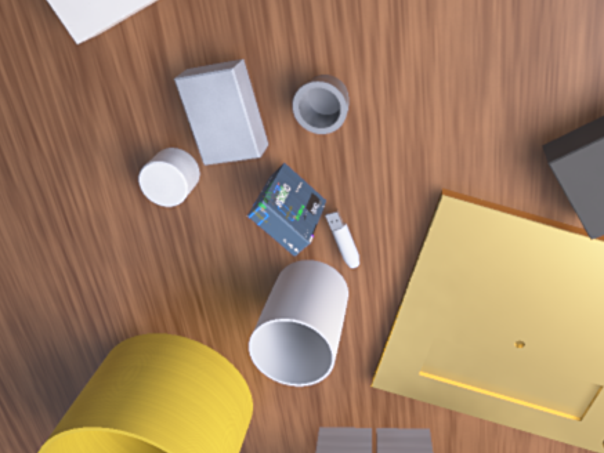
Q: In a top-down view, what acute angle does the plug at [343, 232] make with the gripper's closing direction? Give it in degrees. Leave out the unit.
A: 71
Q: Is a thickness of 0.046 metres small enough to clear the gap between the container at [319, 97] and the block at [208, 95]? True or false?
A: False.
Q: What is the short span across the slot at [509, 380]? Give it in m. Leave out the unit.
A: 0.037
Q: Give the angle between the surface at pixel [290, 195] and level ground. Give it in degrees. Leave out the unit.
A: 90
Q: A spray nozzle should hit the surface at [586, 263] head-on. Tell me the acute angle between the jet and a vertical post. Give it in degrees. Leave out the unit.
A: 0
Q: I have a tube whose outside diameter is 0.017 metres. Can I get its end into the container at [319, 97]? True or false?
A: True.
